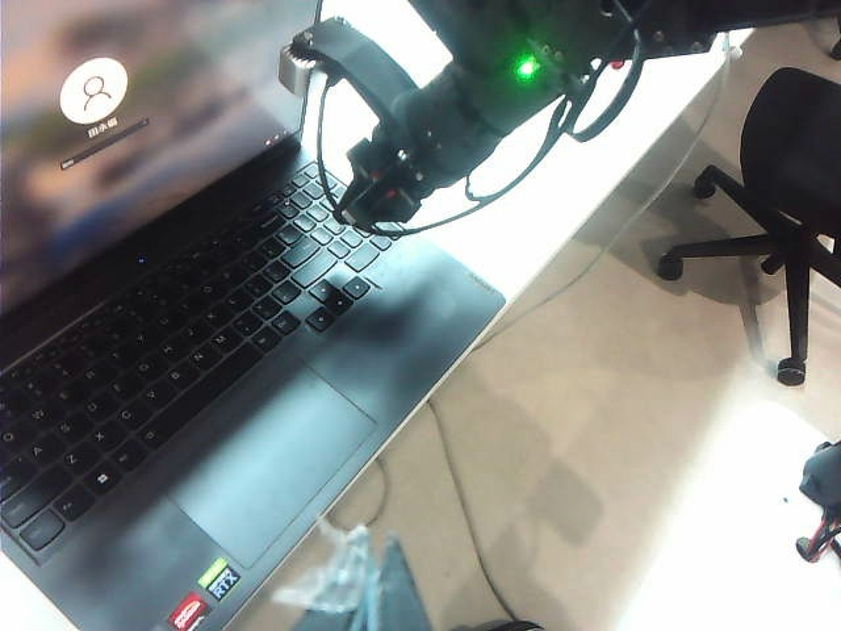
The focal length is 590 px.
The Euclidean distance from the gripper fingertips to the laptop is 35.4 cm.
